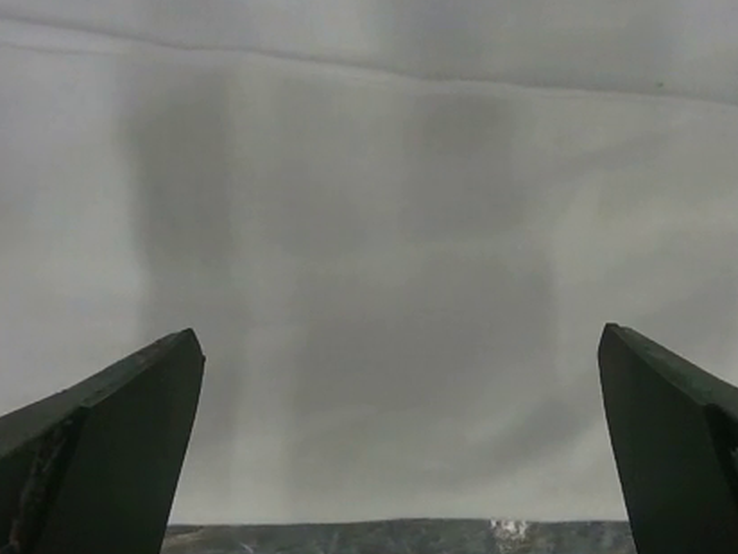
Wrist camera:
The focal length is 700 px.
Operator: Give an estimate of the distance between point (534, 189) and point (724, 549). Use inches.
Robot: 3.9 inches
Operator: What's the spatial distance between point (364, 445) and point (117, 538), in inches?
Robot: 3.2 inches
Operator: Which of these two is further from the camera: point (724, 549), point (364, 445)?
Robot: Point (364, 445)
Operator: Which is further into the scene, point (421, 42) or point (117, 538)?
Robot: Point (421, 42)
Operator: Give me the range from the camera to point (468, 361). Use inches.
Robot: 7.0 inches
Operator: Guess how far point (364, 27) is from the lens. Use inches.
Robot: 6.3 inches
Operator: What's the z-distance of point (534, 189) from the camera, in inches?
Robot: 6.7 inches
Operator: What is the true 3D distance from point (421, 42) to point (468, 361), in inches?
Robot: 3.1 inches
